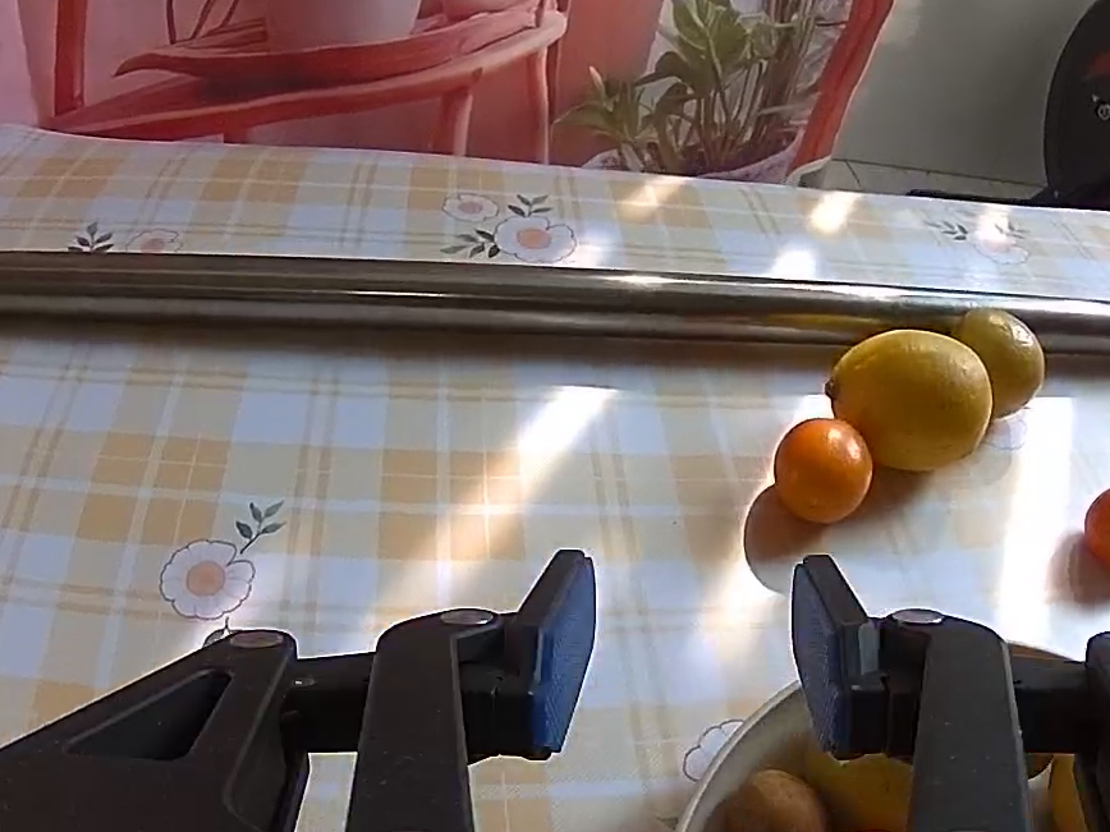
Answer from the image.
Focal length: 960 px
Would the orange @ (822,467) sit on the right once the photo is rotated through 180 degrees? No.
To push the orange @ (822,467) off the nearer of the photo's left and right edges, which side of it do I poke, right or left? Left.
